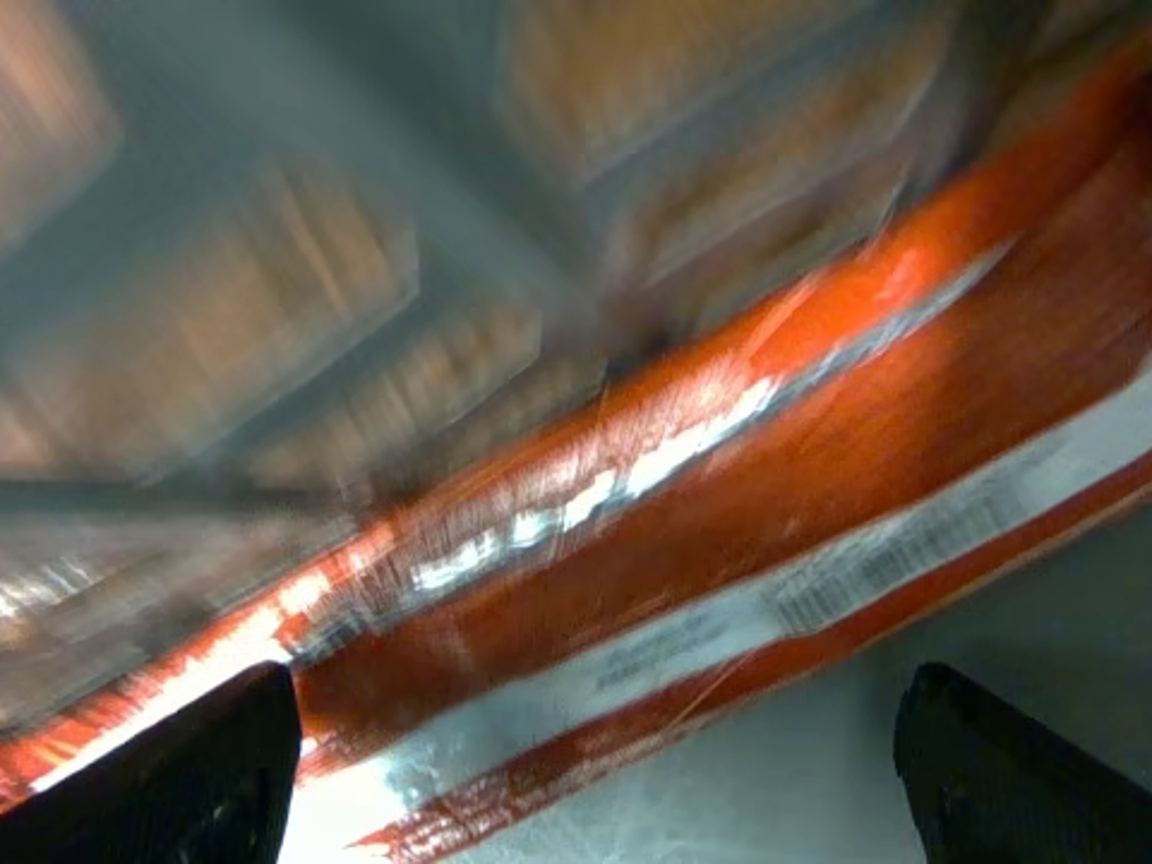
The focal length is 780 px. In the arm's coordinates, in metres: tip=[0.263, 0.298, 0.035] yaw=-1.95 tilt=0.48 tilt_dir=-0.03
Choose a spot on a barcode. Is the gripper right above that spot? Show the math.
Barcode: pixel (860, 567)
Spot straight below the gripper: (583, 708)
Error right in the picture: about 0.031 m
Error up in the picture: about 0.020 m
Picture right, in the arm's axes = (cos(yaw), sin(yaw)) = (cos(-1.95), sin(-1.95)) = (-0.370, -0.929)
Picture up, in the arm's axes = (-sin(yaw), cos(yaw)) = (0.929, -0.370)
Move = error right * picture right + error up * picture up = 0.031 * (-0.370, -0.929) + 0.020 * (0.929, -0.370) = (0.007, -0.036) m
Target = tip + move = (0.263, 0.298) + (0.007, -0.036) = (0.270, 0.262) m
Length of the move = sqrt(0.007^2 + (-0.036)^2) = 0.037 m
Lined up (within 0.02 m)? 0.037 >= 0.02, so no
